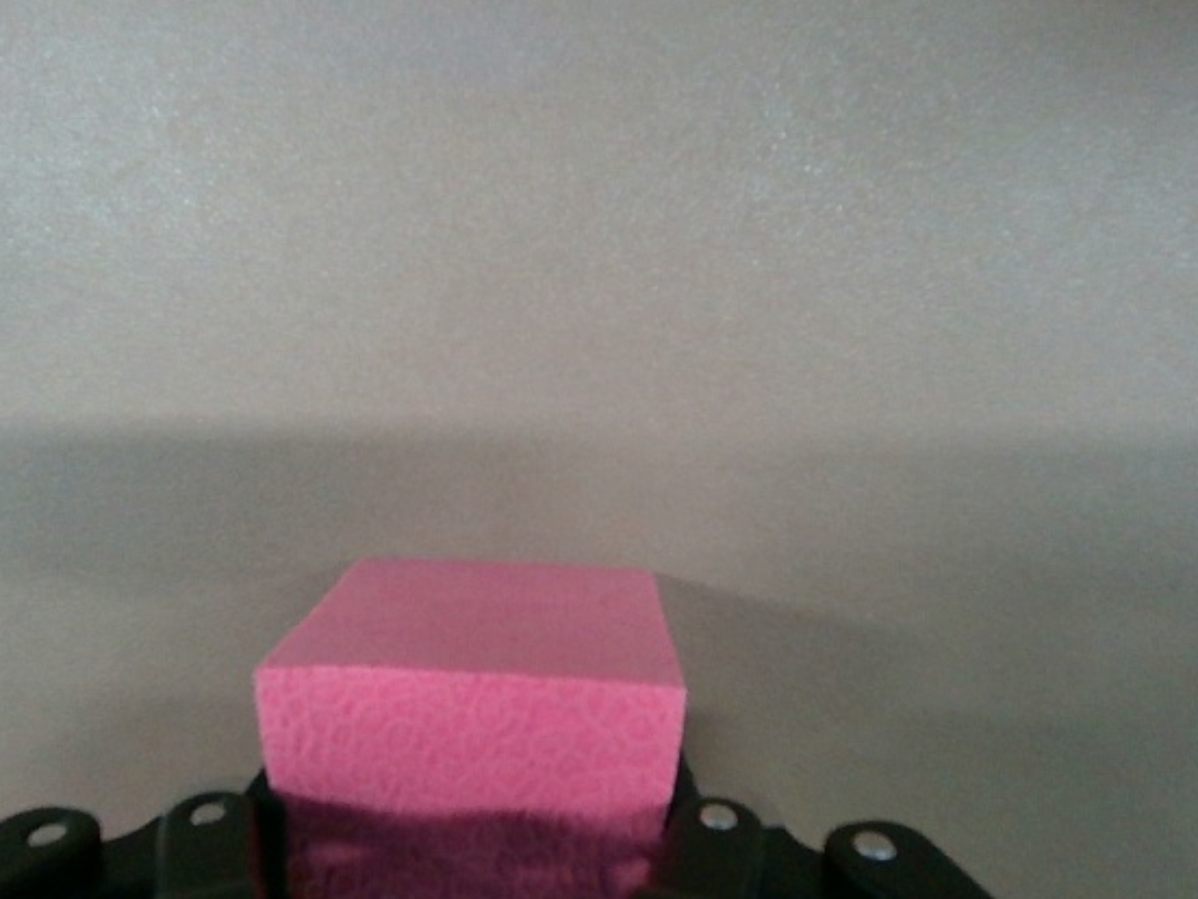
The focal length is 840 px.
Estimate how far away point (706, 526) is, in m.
0.17
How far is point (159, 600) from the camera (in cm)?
17.5
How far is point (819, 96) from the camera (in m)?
0.15
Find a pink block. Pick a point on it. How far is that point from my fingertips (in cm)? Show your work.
Where the fingertips would meet: at (490, 766), depth ≈ 16.4 cm
Pink block: at (472, 722), depth ≈ 11.4 cm
Ahead = object depth - fingertip depth = 11.4 - 16.4 = -5.0 cm
Right of the fingertips ≈ 0.1 cm
Down from the fingertips ≈ -2.5 cm
Total distance = √(ahead² + right² + down²) = √((-5.0)² + 0.1² + (-2.5)²) = 5.6 cm
